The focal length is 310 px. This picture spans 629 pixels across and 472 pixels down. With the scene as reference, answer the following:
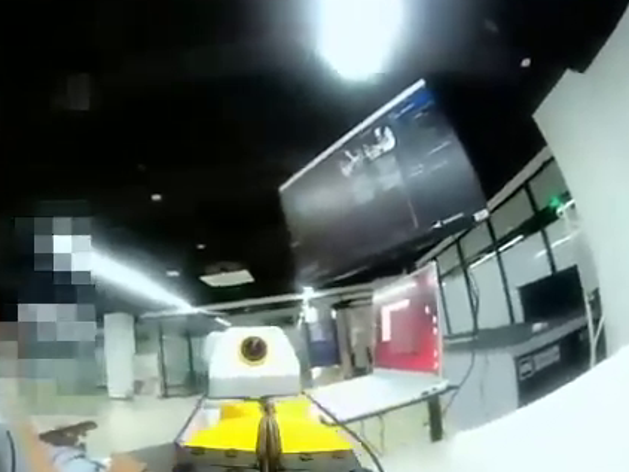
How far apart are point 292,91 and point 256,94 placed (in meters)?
0.257

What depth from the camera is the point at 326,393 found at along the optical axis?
699 mm

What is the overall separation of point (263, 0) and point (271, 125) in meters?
1.108

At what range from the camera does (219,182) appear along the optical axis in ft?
9.667

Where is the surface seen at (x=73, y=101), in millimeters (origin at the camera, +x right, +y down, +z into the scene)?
(-1687, -1055, 1652)

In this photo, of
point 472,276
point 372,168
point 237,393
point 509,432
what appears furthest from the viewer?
point 472,276

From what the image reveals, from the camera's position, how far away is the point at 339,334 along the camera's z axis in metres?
5.759

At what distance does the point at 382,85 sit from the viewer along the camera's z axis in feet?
7.029

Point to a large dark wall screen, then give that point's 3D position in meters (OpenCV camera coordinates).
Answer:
[385,180], at (0.170, -0.131, 0.728)

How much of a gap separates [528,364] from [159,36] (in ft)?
10.339

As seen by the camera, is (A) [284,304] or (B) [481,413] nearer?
(B) [481,413]

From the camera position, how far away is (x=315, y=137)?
2621mm

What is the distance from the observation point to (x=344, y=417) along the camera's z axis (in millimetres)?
476

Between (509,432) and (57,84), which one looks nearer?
(509,432)

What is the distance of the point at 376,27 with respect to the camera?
5.087 feet

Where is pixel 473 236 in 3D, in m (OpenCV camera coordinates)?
(2.515, -0.055, 4.525)

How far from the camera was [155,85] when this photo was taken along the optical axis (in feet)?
5.919

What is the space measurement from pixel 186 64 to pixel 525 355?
2947mm
